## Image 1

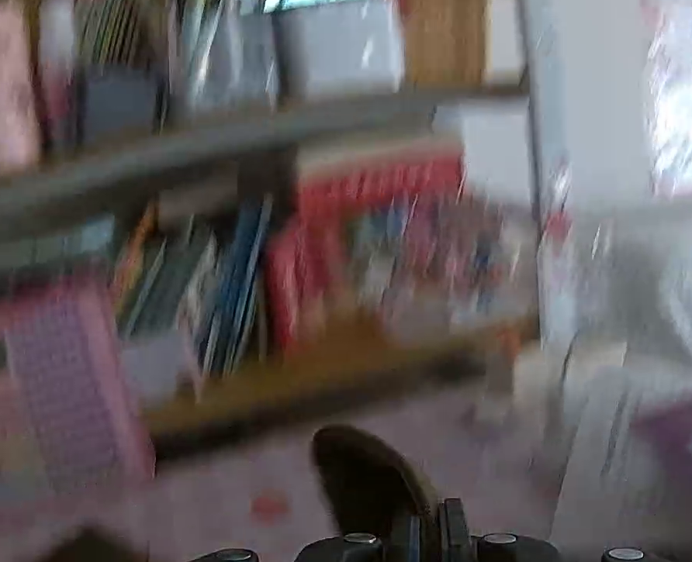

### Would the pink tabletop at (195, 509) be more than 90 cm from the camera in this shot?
No.

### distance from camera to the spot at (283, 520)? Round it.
Roughly 45 cm from the viewpoint.

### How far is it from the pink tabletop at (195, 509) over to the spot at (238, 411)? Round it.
Looks like 13 cm.

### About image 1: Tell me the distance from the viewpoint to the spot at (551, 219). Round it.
Somewhere near 61 cm.

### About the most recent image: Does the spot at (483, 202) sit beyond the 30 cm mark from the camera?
Yes.

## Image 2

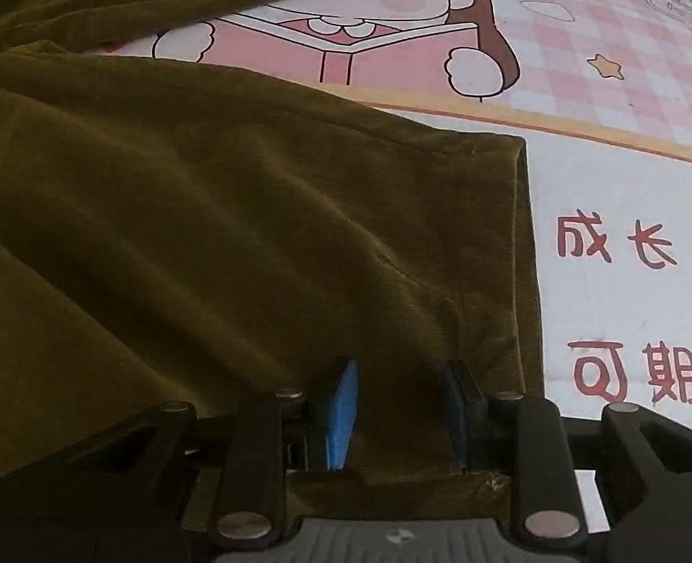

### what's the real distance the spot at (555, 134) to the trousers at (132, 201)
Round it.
About 20 cm apart.

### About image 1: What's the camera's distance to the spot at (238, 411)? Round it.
I'd estimate 60 cm.

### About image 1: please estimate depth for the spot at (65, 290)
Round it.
Its depth is about 56 cm.

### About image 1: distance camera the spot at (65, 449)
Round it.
Somewhere near 52 cm.

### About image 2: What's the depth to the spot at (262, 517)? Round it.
It's roughly 6 cm from the lens.

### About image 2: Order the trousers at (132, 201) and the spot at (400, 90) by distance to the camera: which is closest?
The closer one is the trousers at (132, 201).

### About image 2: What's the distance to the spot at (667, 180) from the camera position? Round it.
Looks like 23 cm.

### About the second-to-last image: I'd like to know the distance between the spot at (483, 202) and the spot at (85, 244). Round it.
roughly 44 cm

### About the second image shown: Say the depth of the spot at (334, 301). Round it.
The camera is 16 cm from the spot at (334, 301).

